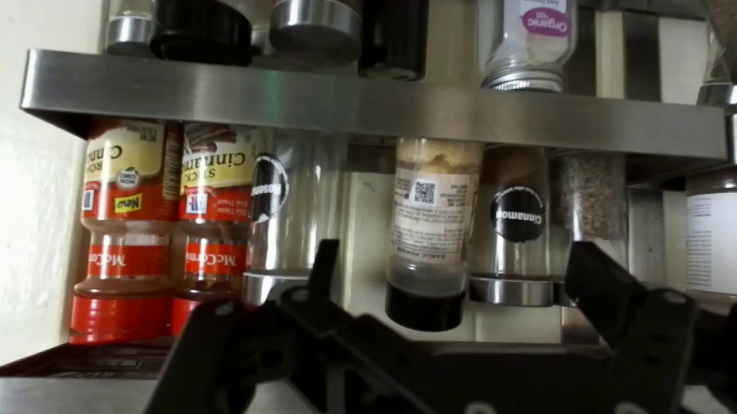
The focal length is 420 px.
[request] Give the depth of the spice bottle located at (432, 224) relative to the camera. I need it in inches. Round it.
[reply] 7in.
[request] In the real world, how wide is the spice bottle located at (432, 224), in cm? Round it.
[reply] 4cm.
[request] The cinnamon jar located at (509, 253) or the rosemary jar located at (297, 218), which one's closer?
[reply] The rosemary jar.
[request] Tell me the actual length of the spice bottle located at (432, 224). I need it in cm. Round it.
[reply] 8cm.
